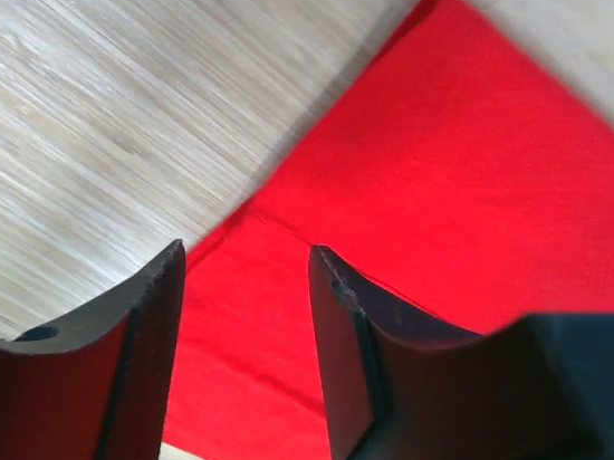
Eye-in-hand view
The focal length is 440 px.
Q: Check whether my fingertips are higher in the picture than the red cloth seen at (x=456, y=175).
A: No.
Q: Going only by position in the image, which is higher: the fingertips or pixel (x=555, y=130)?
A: Pixel (x=555, y=130) is higher in the image.
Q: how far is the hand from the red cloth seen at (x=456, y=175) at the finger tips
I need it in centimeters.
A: I'd put it at 10.7 centimeters.
